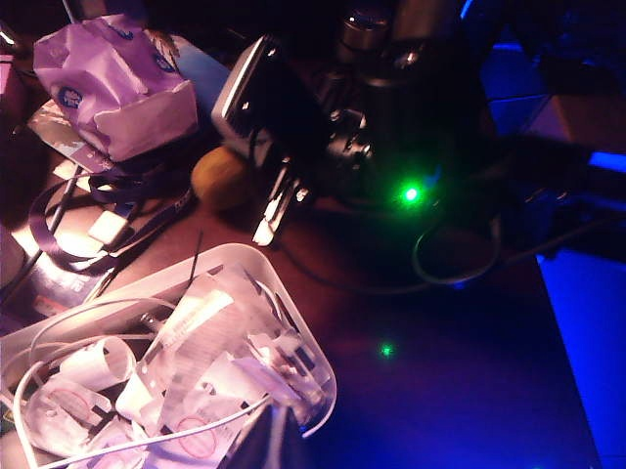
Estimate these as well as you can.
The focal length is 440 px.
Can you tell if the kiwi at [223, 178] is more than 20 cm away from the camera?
Yes
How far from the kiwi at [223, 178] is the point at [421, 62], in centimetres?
21.9
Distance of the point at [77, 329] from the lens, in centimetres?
32.0
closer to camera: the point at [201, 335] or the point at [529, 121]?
point at [201, 335]
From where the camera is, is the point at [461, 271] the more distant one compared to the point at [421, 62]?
Yes
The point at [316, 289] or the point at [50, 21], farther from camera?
point at [50, 21]
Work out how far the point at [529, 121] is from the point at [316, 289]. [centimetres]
40.2
